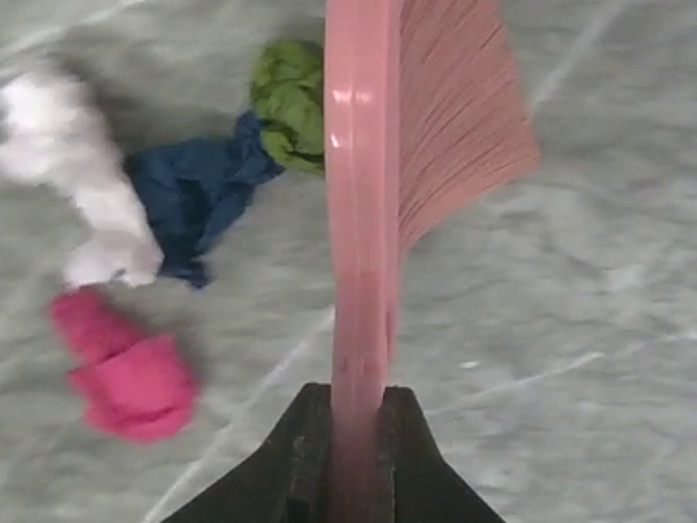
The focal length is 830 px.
the paper scraps at pixel column 140, row 225 range from camera:
9 in
pixel column 604, row 454 to the paper scraps at pixel column 140, row 225 dist:
7 in
distance from pixel column 554, row 58 to pixel column 261, row 328:
5 in
depth at pixel column 569, row 447:
12 in
pixel column 604, row 454 camera depth:
12 in
camera-to-pixel column 263, row 71 distance:
8 in
